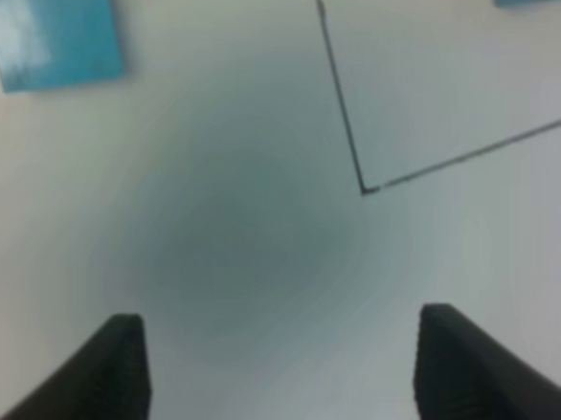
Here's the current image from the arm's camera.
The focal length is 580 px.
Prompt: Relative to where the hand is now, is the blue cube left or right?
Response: left

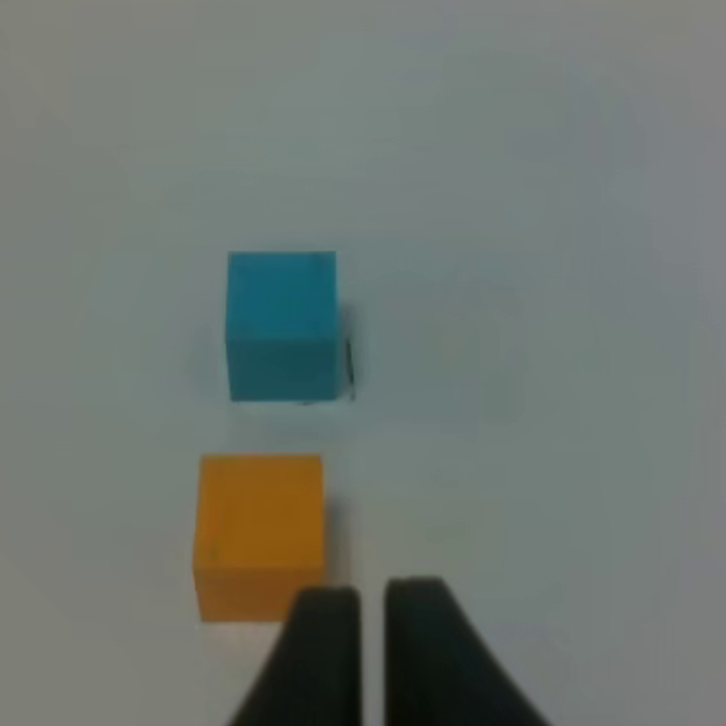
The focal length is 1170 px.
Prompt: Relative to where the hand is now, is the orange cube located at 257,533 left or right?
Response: left

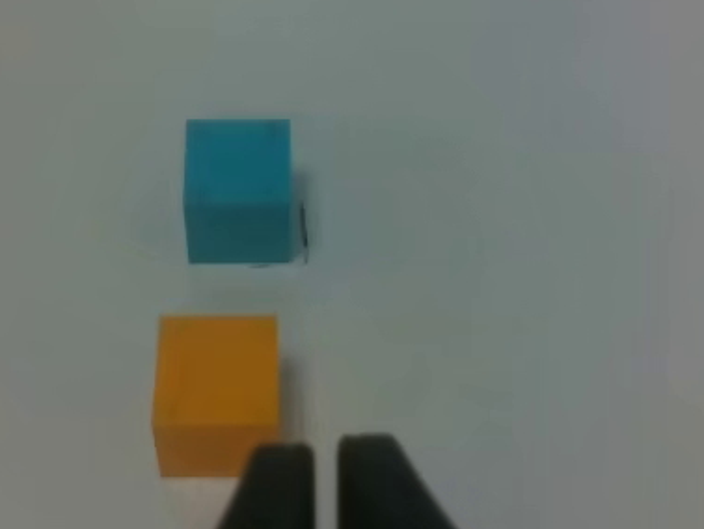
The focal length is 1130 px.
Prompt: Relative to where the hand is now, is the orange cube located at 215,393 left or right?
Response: left

